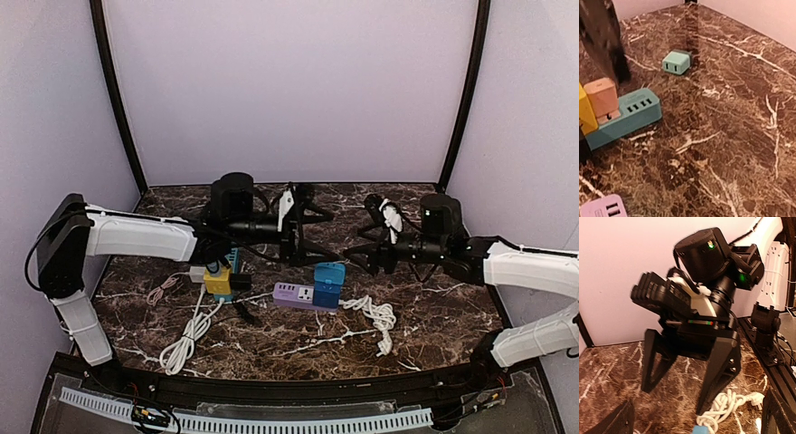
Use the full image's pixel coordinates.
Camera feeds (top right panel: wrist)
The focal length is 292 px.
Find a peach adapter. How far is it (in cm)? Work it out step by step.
Position in the image: (602, 94)
Endpoints: (597, 80), (612, 118)
Size in the image = sqrt((612 - 597)**2 + (118 - 80)**2) = 41 px
Actual size ~ 5.7 cm
Depth = focal length * actual size / size in the image = 292 * 5.7 / 41 = 40.6 cm
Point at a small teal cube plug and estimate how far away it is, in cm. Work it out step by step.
Position in the image: (677, 62)
Endpoints: (664, 58), (691, 65)
Size in the image = sqrt((691 - 664)**2 + (65 - 58)**2) = 28 px
Actual size ~ 5.1 cm
Depth = focal length * actual size / size in the image = 292 * 5.1 / 28 = 53.2 cm
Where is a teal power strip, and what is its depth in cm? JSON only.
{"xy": [627, 113], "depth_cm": 40.6}
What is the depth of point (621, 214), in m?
0.295
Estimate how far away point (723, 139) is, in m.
0.403
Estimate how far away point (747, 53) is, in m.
0.567
